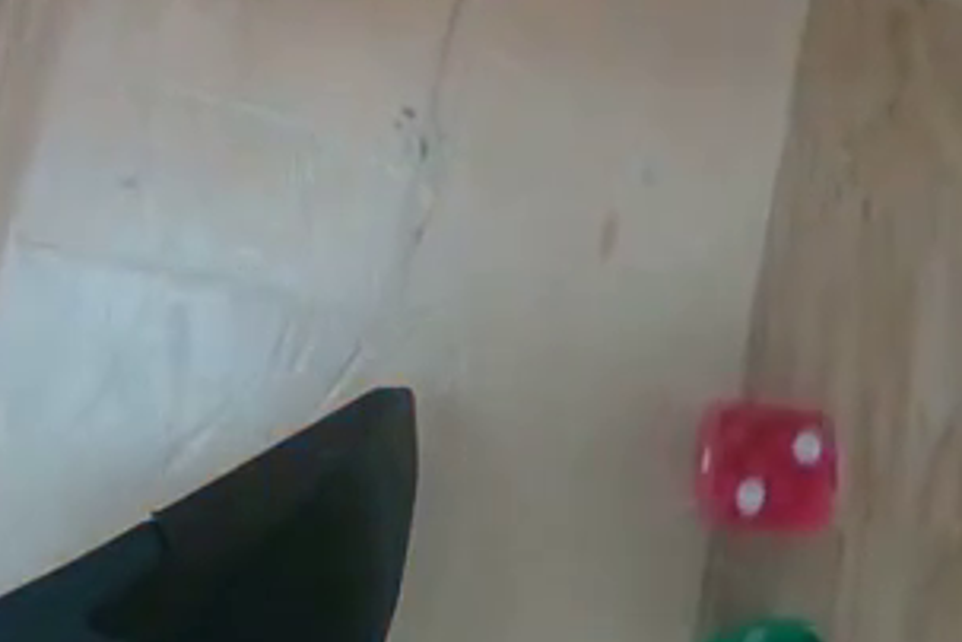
### In which horizontal direction must the tiny red die be translated to be centred in the frame?
left

### If the fingers spread to 3 centimeters, is the tiny red die too wide for them? True or false?
false

